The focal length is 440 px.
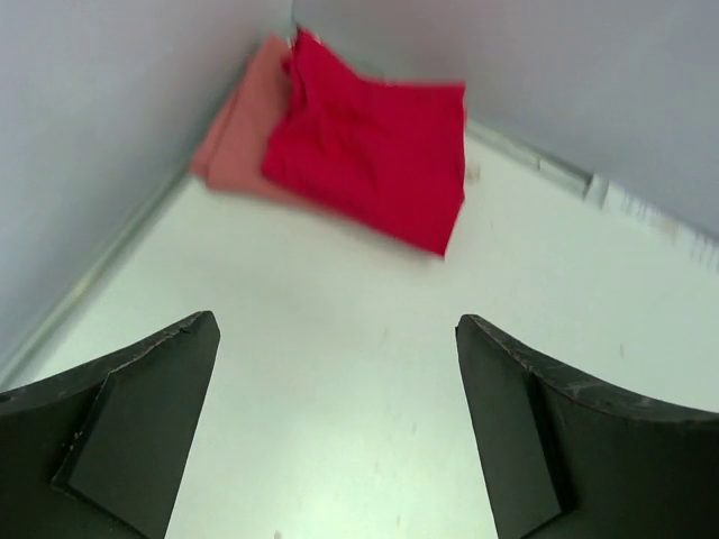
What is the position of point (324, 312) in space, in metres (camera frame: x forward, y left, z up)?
(0.453, 0.028, -0.040)

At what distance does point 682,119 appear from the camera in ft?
1.52

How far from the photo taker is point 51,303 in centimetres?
41.0

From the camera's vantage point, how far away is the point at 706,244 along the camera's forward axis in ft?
1.88

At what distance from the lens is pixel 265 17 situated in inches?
19.80

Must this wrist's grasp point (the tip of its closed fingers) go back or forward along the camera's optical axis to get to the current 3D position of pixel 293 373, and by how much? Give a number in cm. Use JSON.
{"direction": "forward", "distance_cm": 27.6}

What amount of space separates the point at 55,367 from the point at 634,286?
63.3 centimetres

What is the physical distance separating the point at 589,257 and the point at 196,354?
53.3cm

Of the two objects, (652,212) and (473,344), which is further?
(652,212)

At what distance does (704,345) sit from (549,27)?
411mm

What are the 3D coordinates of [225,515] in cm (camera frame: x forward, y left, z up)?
(37.2, 10.7, -20.6)

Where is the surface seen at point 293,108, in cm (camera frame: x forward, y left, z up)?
(50.7, 6.6, 19.1)

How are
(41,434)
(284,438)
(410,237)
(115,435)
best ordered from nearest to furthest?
(41,434), (115,435), (284,438), (410,237)

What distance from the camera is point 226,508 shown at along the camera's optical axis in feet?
1.23

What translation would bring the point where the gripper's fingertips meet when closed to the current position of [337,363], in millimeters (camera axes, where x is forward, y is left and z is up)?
(287, 8, -72)

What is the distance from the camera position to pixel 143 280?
0.43 m

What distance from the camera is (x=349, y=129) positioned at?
0.51 metres

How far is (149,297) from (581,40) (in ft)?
1.66

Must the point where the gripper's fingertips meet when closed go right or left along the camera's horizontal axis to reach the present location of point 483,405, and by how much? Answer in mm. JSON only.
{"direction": "right", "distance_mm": 41}

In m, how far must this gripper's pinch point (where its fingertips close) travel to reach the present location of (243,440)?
0.29

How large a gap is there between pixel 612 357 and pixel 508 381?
0.48 meters

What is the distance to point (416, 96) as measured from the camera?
0.54 m

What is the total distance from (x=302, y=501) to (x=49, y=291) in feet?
0.99

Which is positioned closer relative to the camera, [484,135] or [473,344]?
[473,344]

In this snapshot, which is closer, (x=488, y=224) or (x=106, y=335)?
(x=106, y=335)

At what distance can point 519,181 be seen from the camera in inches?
22.25

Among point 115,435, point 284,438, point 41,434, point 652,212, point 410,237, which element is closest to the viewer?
point 41,434
